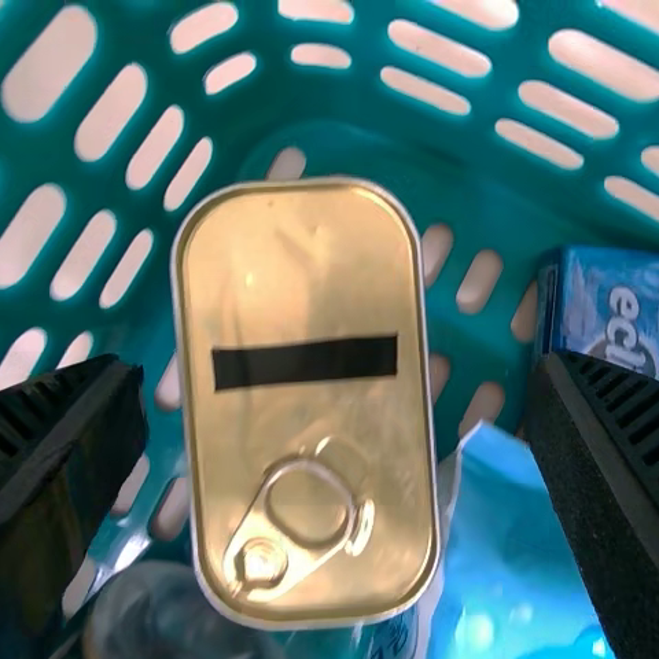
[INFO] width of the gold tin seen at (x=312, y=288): 56mm
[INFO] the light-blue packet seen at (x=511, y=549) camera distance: 124mm
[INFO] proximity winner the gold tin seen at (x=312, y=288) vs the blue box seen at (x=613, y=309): the gold tin
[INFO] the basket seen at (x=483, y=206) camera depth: 172mm
